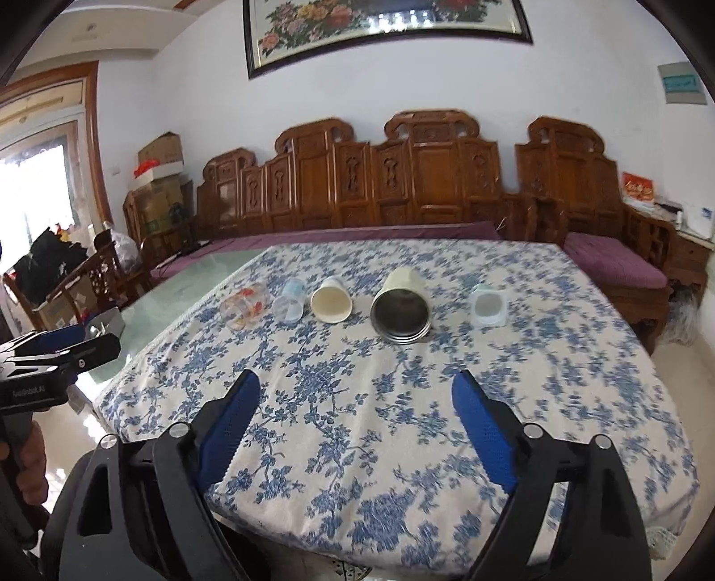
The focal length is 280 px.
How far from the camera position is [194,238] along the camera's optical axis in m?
1.870

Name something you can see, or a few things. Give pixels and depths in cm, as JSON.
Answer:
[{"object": "pale green cup", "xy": [488, 306], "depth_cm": 41.1}, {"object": "blue-flowered cloth", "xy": [358, 402], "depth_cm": 32.6}, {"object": "cream cup", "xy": [402, 306], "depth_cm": 42.2}]

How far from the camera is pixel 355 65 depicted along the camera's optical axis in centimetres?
118.8

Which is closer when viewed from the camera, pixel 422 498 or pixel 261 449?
pixel 422 498

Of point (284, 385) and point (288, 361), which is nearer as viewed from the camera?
point (284, 385)

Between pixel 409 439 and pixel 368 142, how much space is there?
153.2cm

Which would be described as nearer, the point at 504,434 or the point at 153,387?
the point at 504,434

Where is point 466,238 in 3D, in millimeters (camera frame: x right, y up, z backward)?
(498, 282, -1145)

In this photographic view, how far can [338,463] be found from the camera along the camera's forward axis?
253mm

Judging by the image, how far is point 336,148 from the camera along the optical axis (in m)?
1.433

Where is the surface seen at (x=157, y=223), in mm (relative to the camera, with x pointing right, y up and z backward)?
(-1494, 587, -1615)

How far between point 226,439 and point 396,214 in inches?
58.30

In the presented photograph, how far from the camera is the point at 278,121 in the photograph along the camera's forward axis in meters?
1.481

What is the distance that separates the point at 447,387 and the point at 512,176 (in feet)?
4.696

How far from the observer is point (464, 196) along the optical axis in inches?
51.36

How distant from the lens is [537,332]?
0.383 metres

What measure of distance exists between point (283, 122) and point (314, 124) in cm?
25.1

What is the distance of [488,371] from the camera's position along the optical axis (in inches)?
13.24
